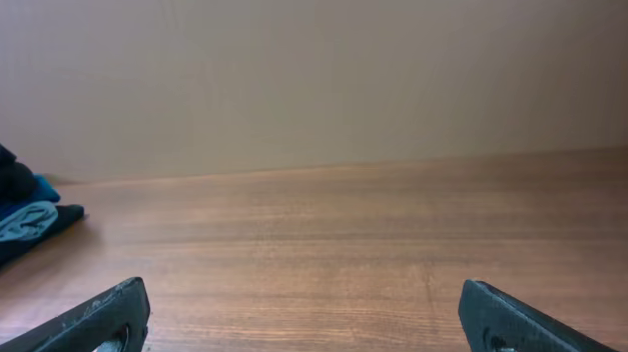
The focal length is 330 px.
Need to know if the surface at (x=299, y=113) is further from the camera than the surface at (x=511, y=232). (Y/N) Y
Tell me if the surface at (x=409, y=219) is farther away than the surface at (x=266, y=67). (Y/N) N
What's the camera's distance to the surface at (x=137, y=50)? 56cm
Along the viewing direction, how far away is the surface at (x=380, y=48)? 52cm
